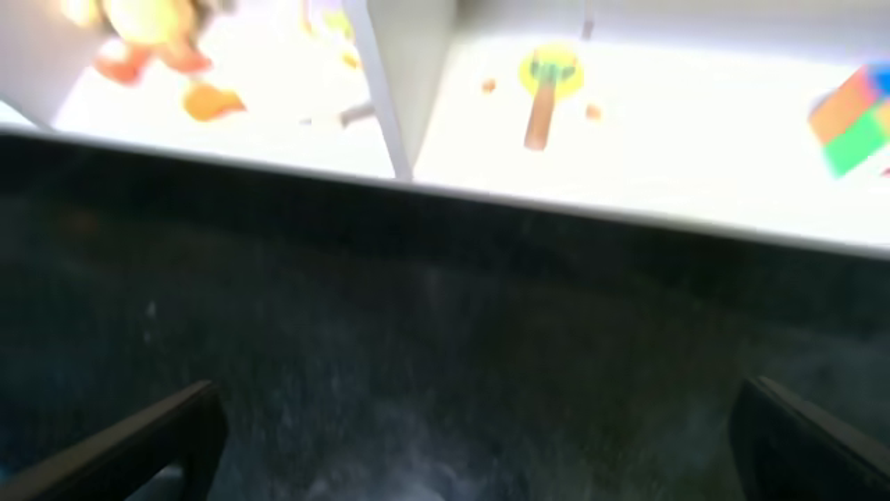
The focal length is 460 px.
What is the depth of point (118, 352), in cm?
38.5
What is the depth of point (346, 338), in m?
0.373
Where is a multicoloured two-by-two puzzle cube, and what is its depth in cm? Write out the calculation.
Pixel: (851, 117)
Endpoints: (849, 80), (849, 173)
Apparent size = 173 - 80 = 93 px
Physical size ≈ 5.8 cm
Depth = focal length * physical size / apparent size = 460 * 5.8 / 93 = 28.7 cm
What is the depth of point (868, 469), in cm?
6.1
